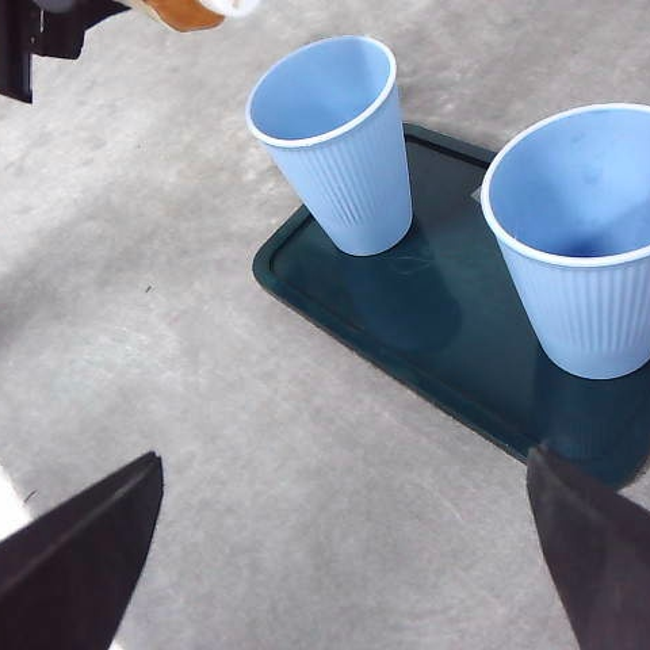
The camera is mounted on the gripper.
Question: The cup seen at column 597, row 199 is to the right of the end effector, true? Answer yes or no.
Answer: Yes.

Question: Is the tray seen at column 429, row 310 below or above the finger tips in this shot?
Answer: The tray seen at column 429, row 310 appears above the finger tips in the shot.

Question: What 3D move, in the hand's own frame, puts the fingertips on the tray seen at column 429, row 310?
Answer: You'd move 5.0 centimetres right, 4.9 centimetres down and 22.7 centimetres forward.

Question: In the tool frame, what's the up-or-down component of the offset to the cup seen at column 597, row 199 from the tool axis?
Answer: Target offset 2.3 centimetres up.

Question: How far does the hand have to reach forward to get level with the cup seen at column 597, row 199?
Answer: 18.1 centimetres forward.

